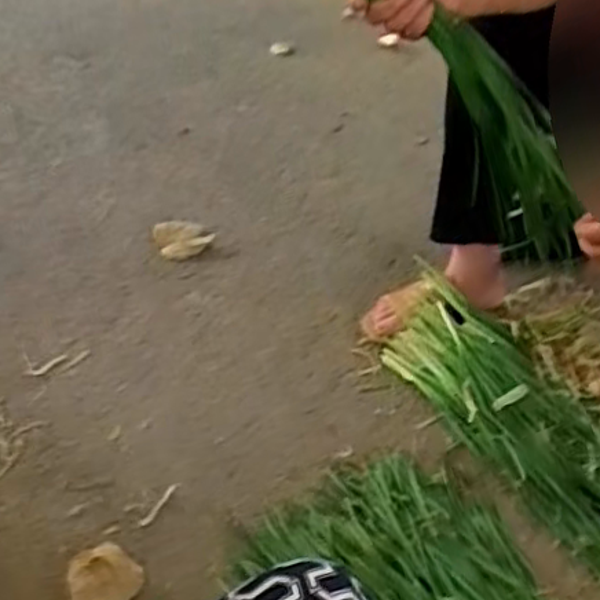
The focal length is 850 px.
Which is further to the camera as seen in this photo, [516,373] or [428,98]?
[428,98]

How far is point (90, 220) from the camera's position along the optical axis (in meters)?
1.475

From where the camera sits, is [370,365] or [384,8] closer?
[384,8]

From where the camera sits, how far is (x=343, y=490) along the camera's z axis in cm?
102.7

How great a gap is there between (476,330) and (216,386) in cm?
37.9

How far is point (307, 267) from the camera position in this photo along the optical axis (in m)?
1.382

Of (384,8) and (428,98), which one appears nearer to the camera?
(384,8)

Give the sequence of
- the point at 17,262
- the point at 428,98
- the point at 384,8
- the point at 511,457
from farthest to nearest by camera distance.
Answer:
the point at 428,98
the point at 17,262
the point at 511,457
the point at 384,8

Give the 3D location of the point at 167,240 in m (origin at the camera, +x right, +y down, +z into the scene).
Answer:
(-0.216, -0.096, 1.405)

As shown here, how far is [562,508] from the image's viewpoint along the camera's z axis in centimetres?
101.3

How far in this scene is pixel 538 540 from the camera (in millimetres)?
993

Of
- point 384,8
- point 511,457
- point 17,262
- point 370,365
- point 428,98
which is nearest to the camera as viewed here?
point 384,8

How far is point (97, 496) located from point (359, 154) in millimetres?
917

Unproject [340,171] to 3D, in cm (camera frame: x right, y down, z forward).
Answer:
(7.8, -24.3, 164.1)

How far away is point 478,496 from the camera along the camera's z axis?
1.036 metres

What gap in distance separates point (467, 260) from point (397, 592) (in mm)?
557

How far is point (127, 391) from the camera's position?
3.763 feet

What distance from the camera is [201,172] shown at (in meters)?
1.611

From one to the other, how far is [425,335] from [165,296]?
0.404m

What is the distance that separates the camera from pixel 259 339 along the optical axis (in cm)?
125.5

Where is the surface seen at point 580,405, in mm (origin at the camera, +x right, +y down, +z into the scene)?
(379, 142, 1124)

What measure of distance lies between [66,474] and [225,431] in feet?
0.671

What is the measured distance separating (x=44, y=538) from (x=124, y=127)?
3.181 feet
